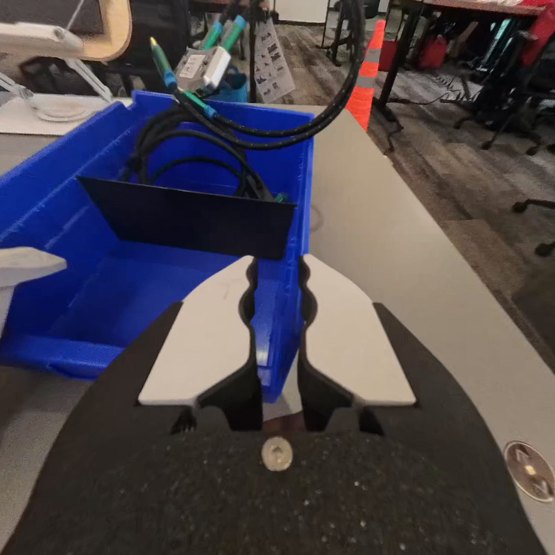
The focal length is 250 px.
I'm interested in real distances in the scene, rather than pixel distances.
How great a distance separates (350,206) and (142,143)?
0.263 metres

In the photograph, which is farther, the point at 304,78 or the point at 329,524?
the point at 304,78

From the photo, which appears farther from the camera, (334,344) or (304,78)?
(304,78)

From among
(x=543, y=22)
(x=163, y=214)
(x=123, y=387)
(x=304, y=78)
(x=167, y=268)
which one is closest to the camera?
(x=123, y=387)

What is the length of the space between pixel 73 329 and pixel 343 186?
0.374 meters

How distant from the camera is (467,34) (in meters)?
3.758

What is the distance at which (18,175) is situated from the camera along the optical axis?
7.17 inches

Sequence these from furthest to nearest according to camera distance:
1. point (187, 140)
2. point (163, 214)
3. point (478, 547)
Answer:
point (187, 140) → point (163, 214) → point (478, 547)

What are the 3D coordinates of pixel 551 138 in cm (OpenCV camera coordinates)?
(256.5, -130.1, 235.2)

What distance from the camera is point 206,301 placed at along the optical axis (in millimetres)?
94

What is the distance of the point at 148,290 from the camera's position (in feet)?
0.804

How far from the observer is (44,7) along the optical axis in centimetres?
30.4

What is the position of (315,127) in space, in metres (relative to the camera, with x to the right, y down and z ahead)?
(0.035, -0.142, 0.239)

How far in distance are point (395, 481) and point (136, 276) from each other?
0.265 meters

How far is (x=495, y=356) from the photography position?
0.231m

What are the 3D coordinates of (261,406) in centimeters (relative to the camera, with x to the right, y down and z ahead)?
(-1.2, 9.5, 18.8)

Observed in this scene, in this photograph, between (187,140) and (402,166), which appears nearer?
(187,140)

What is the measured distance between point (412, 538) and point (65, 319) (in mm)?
271

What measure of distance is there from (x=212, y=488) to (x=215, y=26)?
1.160 ft

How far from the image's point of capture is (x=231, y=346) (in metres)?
0.076

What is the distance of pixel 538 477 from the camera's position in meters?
0.176

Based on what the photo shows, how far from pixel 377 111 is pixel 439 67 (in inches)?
98.63

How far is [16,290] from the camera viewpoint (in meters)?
0.181
